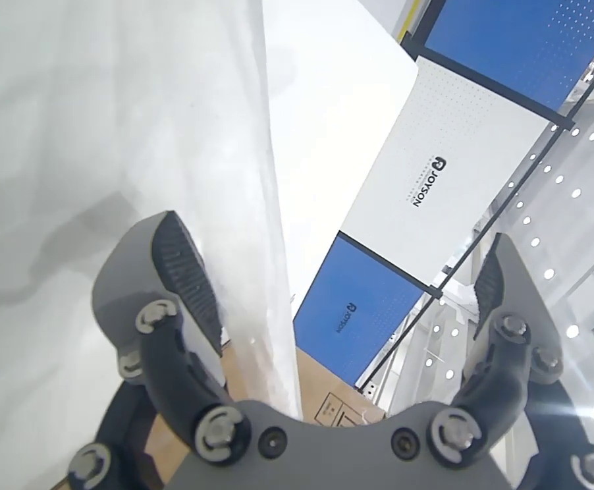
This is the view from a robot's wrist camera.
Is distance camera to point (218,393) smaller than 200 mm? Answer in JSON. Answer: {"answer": true}
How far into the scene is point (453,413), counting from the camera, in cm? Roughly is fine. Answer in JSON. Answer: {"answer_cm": 6}
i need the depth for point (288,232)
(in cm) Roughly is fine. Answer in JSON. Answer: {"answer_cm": 29}
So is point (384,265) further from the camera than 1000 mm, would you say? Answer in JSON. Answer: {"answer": true}
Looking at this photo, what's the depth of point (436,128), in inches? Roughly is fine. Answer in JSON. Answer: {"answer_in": 82}
